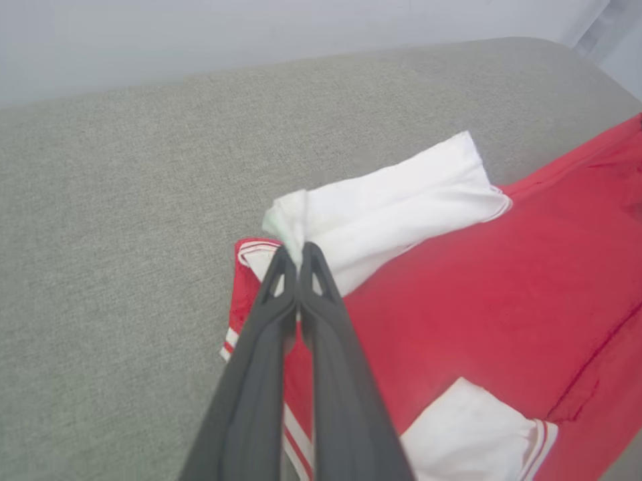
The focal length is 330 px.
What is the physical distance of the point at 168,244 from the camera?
0.232 meters

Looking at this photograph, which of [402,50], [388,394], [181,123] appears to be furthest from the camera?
[402,50]

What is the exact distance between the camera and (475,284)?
258 millimetres

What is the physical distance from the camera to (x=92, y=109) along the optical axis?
29.8 cm

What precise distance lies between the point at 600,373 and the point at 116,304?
0.342m

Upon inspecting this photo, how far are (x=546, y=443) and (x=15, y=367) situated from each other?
1.065 feet

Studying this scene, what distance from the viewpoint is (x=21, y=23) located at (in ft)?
1.183

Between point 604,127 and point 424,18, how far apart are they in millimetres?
407

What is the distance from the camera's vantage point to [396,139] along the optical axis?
327mm

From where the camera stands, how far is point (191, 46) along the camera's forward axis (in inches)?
18.92

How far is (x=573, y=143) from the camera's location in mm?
379

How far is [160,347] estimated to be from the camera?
7.85 inches

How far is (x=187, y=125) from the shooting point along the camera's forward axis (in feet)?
0.983

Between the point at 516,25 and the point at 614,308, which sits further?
the point at 516,25

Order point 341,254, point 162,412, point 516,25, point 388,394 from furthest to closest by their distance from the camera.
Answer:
point 516,25
point 388,394
point 162,412
point 341,254

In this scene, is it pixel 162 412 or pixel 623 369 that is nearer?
pixel 162 412

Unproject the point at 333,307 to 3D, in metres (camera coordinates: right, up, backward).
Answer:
(0.003, -0.016, -0.081)

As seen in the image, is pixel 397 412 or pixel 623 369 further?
pixel 623 369

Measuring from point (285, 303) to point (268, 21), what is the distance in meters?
0.565

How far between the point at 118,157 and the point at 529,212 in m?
0.367

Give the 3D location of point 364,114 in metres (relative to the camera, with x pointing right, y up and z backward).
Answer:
(0.046, 0.134, -0.343)

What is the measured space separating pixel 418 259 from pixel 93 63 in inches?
20.25

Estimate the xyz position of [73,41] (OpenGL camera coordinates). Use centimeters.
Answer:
(-33.0, 26.7, -40.5)
